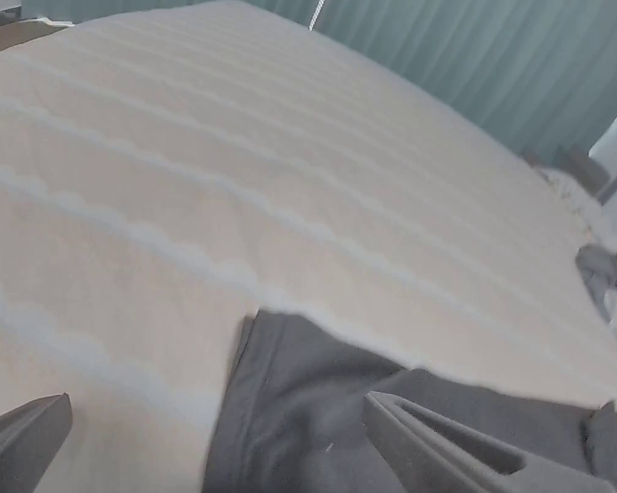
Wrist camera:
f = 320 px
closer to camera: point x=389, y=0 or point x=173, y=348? point x=173, y=348
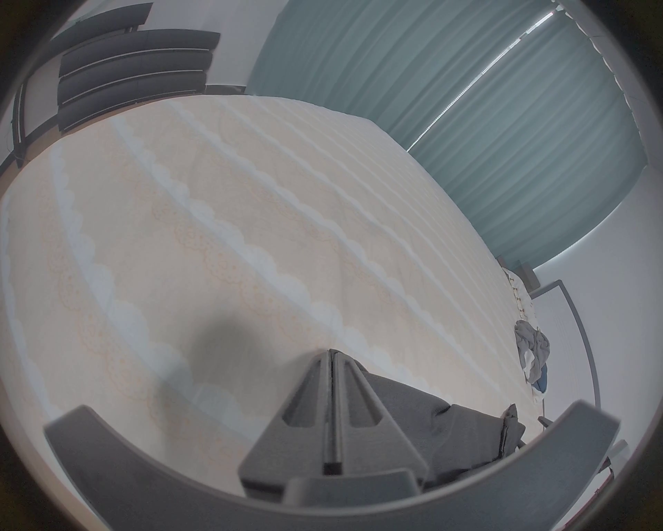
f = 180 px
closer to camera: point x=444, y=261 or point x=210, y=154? point x=210, y=154
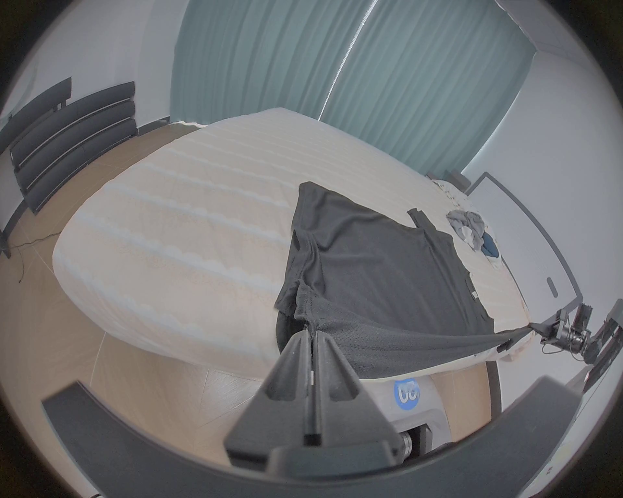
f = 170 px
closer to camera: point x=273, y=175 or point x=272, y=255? point x=272, y=255
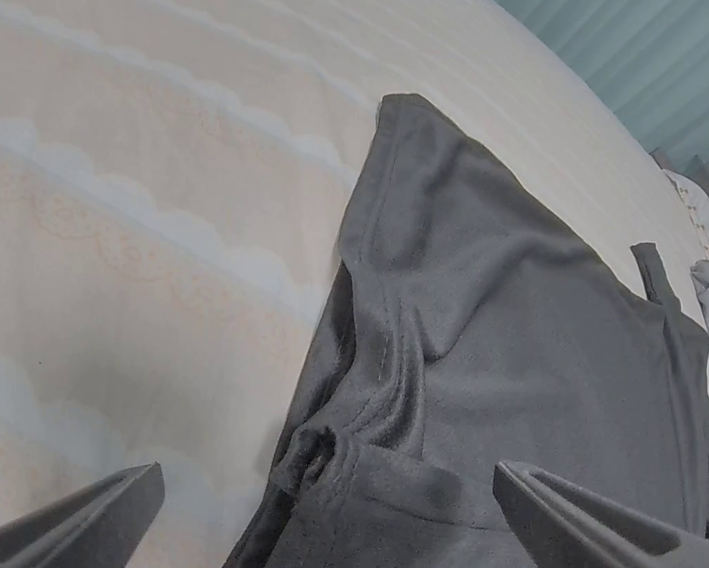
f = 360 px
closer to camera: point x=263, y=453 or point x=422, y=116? point x=263, y=453
